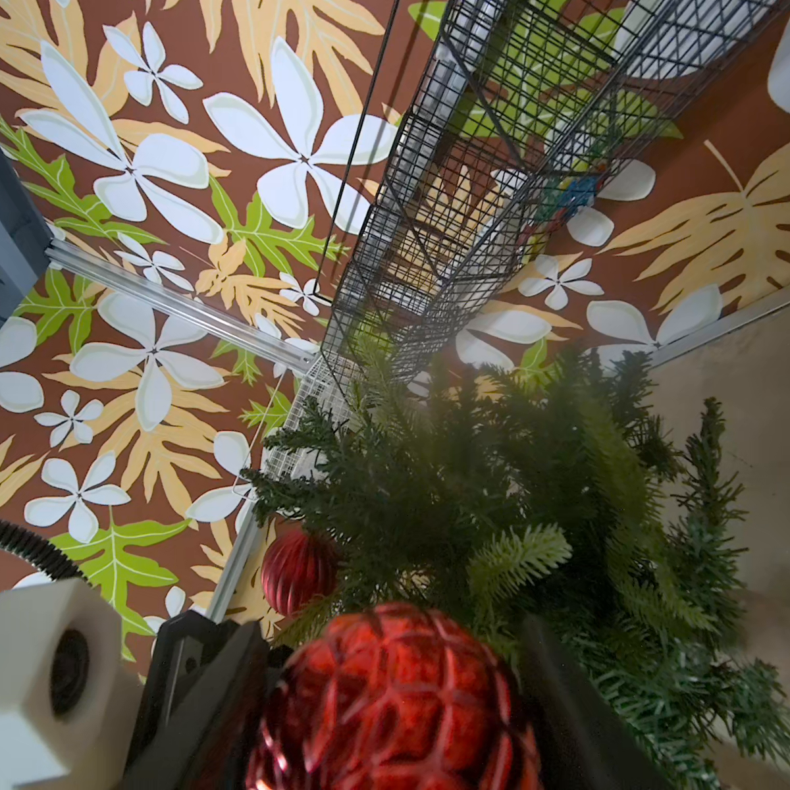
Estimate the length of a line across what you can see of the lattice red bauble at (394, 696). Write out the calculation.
Actual span ≈ 4.4 cm
Opposite edges: (269, 696), (517, 696)
Span in the image = 517 − 269 = 248 px
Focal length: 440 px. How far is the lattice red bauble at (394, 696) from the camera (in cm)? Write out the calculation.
Distance = focal length × actual span / span in the image = 440 × 4.4 / 248 = 7.8 cm
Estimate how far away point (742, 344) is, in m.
0.461
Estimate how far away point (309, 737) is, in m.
0.073
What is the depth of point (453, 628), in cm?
8.3
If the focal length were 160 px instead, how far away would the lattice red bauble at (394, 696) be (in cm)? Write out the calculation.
Distance = focal length × actual span / span in the image = 160 × 4.4 / 248 = 2.8 cm
